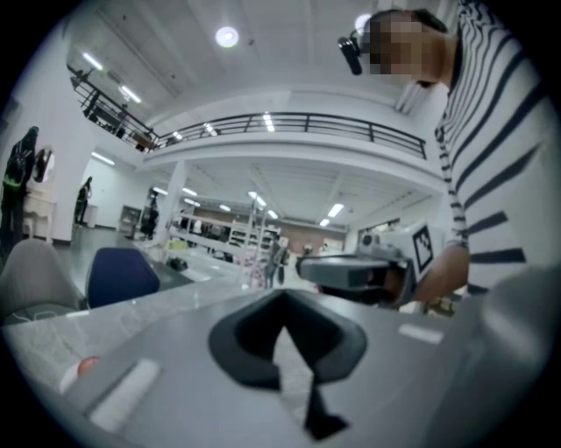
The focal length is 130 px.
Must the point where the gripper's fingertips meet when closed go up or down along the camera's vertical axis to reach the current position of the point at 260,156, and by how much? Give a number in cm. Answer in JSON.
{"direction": "up", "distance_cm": 117.7}

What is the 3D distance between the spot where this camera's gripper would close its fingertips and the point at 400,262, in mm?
135

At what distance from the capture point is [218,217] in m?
6.518

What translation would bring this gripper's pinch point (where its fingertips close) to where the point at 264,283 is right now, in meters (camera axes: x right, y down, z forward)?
(-0.370, 1.206, 2.517)

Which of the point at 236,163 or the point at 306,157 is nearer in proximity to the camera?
the point at 306,157

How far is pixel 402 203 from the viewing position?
8.672ft

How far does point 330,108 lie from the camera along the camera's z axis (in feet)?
7.984

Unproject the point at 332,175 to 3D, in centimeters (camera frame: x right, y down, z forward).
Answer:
(110.6, -104.5, 265.5)

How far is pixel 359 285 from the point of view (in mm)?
126

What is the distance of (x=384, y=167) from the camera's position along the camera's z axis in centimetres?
165.5

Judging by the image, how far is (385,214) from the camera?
3487 millimetres

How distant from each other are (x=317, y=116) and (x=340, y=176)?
134.0cm

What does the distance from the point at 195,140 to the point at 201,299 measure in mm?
3302

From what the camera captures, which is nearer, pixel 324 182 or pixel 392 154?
pixel 392 154

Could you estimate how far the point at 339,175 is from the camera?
232.7 cm

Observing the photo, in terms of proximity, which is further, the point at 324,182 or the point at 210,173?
the point at 210,173

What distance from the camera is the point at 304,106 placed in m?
2.558

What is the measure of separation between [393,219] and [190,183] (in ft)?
23.346

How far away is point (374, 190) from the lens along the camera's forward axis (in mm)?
2812

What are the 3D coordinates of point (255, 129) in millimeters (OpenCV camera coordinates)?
(-560, -2029, 2471)

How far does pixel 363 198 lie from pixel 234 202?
334.5cm

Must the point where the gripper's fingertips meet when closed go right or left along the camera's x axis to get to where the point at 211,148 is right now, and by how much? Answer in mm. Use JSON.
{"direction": "left", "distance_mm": 1424}

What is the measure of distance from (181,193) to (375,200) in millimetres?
5041

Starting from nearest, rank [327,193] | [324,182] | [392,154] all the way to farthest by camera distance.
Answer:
[392,154] < [324,182] < [327,193]

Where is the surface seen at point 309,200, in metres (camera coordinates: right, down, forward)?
(0.951, -0.767, 4.329)

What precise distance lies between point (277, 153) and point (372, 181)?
7.038 ft

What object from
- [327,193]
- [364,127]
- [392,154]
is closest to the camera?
[392,154]
